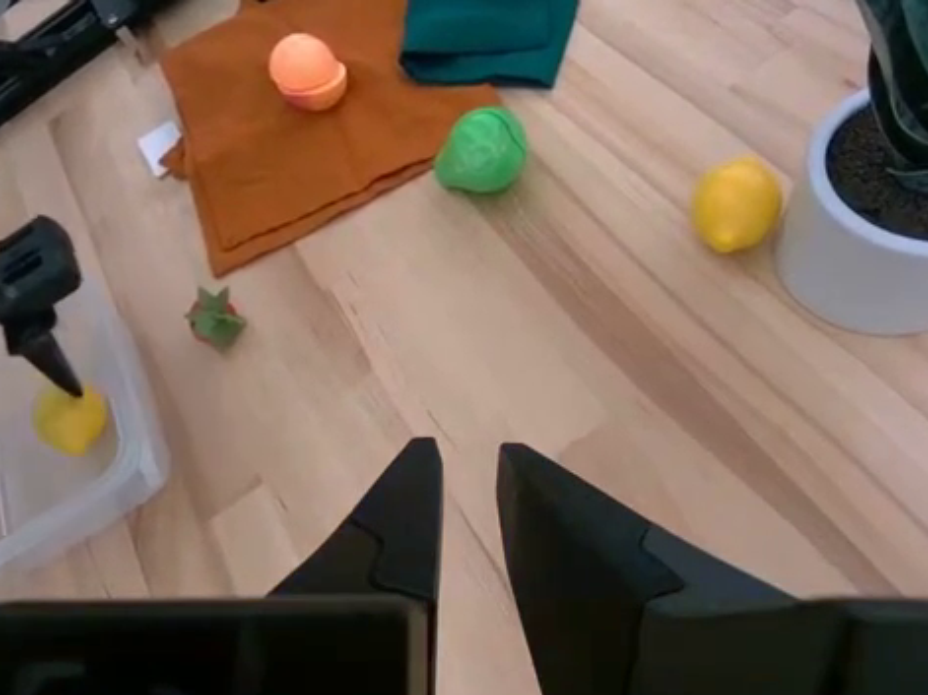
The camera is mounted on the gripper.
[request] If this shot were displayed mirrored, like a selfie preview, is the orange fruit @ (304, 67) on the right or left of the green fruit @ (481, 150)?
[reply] Right.
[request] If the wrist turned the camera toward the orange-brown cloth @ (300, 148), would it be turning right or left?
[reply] Left.
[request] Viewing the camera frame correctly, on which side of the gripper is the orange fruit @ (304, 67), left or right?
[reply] Left.
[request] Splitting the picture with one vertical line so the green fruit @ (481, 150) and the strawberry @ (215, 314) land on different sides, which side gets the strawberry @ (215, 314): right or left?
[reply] Left.
